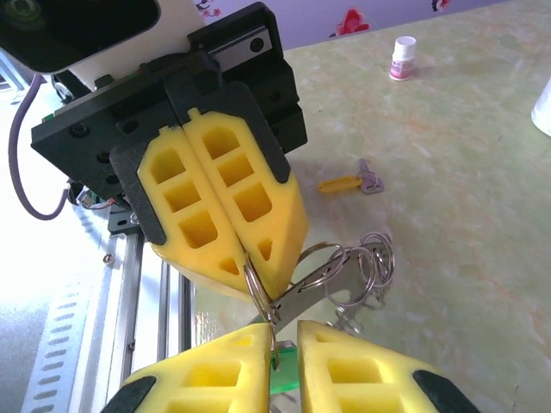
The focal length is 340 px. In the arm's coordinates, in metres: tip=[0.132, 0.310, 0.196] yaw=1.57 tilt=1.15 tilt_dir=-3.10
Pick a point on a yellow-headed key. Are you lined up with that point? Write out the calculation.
Yellow-headed key: at (344, 183)
Spot straight below the gripper: below the image
Gap right in the image: about 0.051 m
Gap up in the image: about 0.222 m
Image right, in the arm's axes = (cos(yaw), sin(yaw)) = (cos(1.57), sin(1.57)) = (0.001, 1.000)
Image up, in the arm's axes = (-sin(yaw), cos(yaw)) = (-1.000, 0.001)
Move = gap right * image right + gap up * image up = 0.051 * (0.001, 1.000) + 0.222 * (-1.000, 0.001) = (-0.222, 0.051) m
New position = tip + move = (0.132, 0.310) + (-0.222, 0.051) = (-0.090, 0.361) m
Length of the move = sqrt((-0.222)^2 + 0.051^2) = 0.228 m
Lined up (within 0.02 m)? 0.228 >= 0.02, so no
